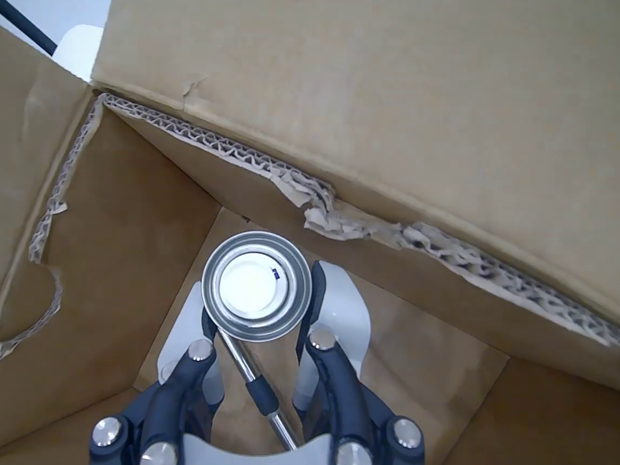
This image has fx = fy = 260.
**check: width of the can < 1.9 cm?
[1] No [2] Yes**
[1]

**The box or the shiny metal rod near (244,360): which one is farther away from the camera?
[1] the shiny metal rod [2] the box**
[1]

